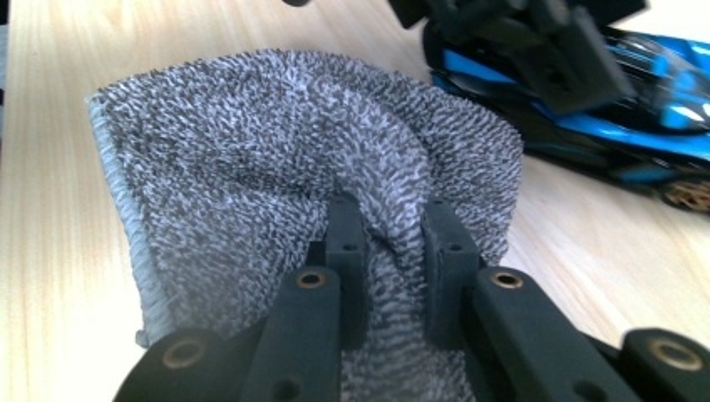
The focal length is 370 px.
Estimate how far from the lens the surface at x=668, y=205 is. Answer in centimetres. It's roughly 14.4 centimetres from the lens.
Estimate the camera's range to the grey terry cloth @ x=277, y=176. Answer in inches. It's about 3.6 inches away.
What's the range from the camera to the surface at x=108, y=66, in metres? It's 0.216 metres away.
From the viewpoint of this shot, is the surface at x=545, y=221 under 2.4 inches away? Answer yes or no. no
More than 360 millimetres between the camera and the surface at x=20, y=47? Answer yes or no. no
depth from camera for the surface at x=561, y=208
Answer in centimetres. It's 15.0 centimetres away.
